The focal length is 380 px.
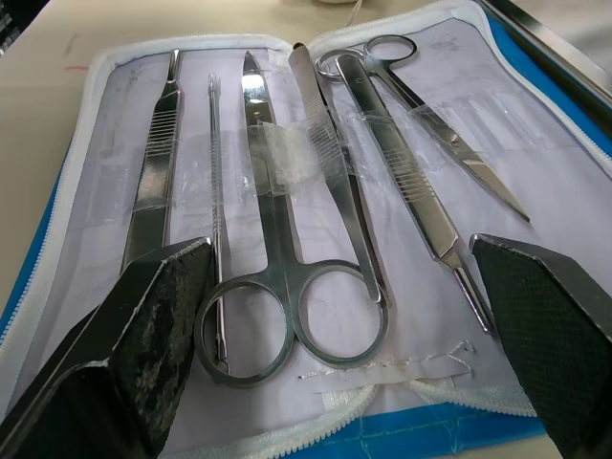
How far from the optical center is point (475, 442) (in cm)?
7.7

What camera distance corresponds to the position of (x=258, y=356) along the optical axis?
89 millimetres

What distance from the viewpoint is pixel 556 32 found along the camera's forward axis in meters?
0.194

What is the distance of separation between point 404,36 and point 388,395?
0.539 feet

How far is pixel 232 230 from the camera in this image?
0.363 ft

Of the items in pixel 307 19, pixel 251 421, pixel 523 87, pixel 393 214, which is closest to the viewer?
pixel 251 421

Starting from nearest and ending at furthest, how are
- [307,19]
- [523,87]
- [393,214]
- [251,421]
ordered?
[251,421] → [393,214] → [523,87] → [307,19]

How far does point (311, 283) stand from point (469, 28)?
6.45 inches

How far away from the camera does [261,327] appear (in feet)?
0.308

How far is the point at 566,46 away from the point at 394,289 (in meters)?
0.153

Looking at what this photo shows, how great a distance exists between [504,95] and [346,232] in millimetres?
95

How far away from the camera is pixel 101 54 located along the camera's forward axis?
17.3 cm

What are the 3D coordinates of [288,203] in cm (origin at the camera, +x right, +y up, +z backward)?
(-0.6, 0.7, -11.5)

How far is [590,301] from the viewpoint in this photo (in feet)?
0.201

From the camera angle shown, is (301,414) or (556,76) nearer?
(301,414)

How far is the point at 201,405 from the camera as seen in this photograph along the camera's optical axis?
8.2cm

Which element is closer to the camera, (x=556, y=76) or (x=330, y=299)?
(x=330, y=299)

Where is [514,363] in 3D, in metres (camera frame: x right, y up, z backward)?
(0.044, -0.029, -0.078)

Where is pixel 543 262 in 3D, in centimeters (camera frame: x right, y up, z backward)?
(4.6, -0.7, -7.2)

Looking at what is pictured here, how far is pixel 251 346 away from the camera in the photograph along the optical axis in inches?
3.58

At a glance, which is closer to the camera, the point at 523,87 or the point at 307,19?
the point at 523,87

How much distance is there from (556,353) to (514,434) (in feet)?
0.081

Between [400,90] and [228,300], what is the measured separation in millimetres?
111
